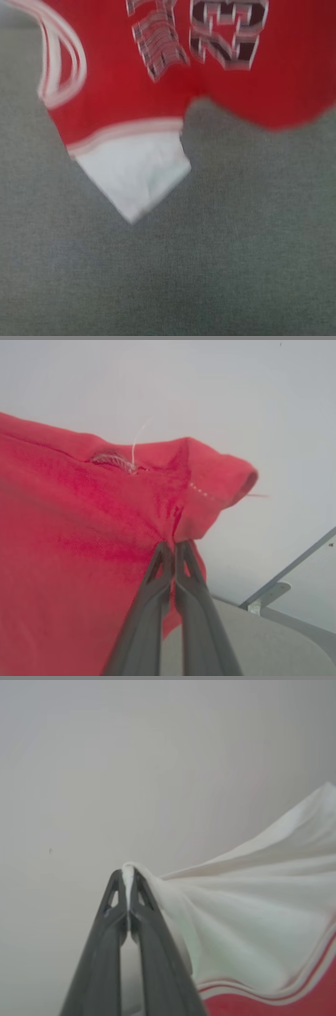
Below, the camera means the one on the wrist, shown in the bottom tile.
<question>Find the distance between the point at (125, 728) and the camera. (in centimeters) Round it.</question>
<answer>35</answer>
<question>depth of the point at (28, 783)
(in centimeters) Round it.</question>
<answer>31</answer>
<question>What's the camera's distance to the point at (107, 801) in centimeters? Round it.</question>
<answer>37</answer>
